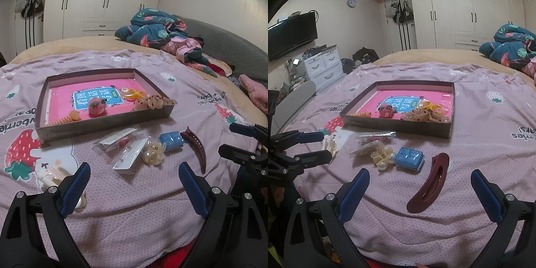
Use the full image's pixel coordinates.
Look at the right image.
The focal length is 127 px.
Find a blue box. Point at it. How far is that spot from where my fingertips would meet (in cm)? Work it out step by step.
Where the fingertips would meet: pixel (421, 170), depth: about 12.9 cm
Blue box: pixel (409, 157), depth: about 20.6 cm
Forward = object depth - fingertip depth = 20.6 - 12.9 = 7.7 cm
Right of the fingertips: about -1.8 cm
Down from the fingertips: about 0.0 cm
Straight-line distance = sqrt(forward^2 + right^2 + down^2) = sqrt(7.7^2 + (-1.8)^2 + 0.0^2) = 7.9 cm
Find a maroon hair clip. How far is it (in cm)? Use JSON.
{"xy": [431, 183], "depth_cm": 17.6}
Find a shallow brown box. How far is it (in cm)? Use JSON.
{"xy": [400, 125], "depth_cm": 26.9}
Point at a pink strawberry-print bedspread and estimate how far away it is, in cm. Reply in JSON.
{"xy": [513, 128], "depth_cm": 25.8}
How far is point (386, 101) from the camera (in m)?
0.387
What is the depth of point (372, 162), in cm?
22.9
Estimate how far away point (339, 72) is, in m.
1.259
